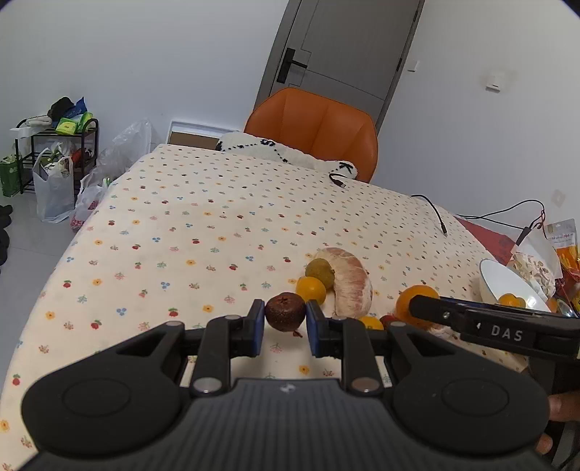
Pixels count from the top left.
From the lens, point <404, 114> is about 1.504 metres away.
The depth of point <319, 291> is 0.212 metres.
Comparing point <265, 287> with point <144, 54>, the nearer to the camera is point <265, 287>.
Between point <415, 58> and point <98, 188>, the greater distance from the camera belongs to point <415, 58>.
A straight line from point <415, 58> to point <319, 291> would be 1.910 metres long.
